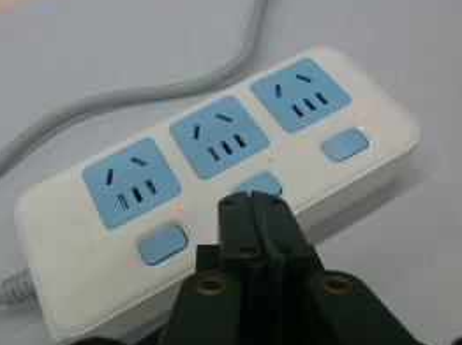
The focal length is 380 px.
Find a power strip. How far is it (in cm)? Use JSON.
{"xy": [66, 236], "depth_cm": 15.2}
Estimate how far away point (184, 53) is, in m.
0.238
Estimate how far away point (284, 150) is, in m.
0.160
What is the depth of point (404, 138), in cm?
15.7
